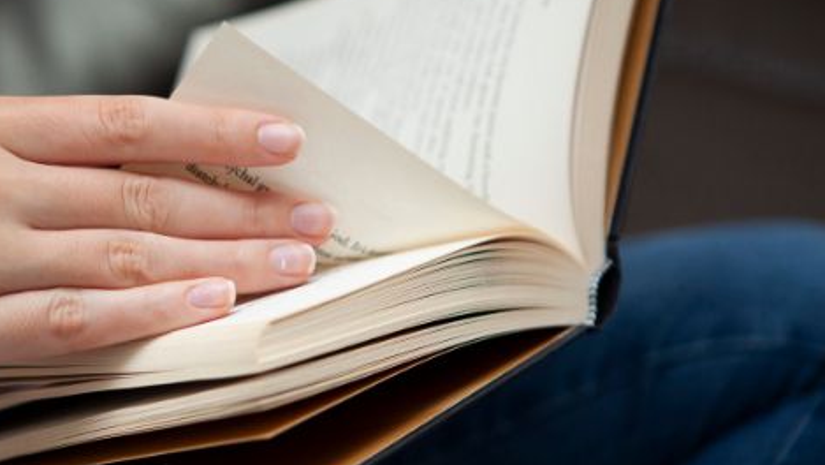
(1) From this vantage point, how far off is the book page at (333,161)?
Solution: The camera is 46.7 cm from the book page at (333,161).
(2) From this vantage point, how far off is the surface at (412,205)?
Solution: The camera is 46.9 cm from the surface at (412,205).
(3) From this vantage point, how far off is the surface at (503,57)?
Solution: The camera is 51.1 cm from the surface at (503,57).
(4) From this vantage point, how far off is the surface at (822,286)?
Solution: The camera is 57.6 cm from the surface at (822,286).
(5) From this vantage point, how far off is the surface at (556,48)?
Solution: The camera is 49.9 cm from the surface at (556,48).
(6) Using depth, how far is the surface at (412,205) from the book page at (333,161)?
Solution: roughly 2.2 cm
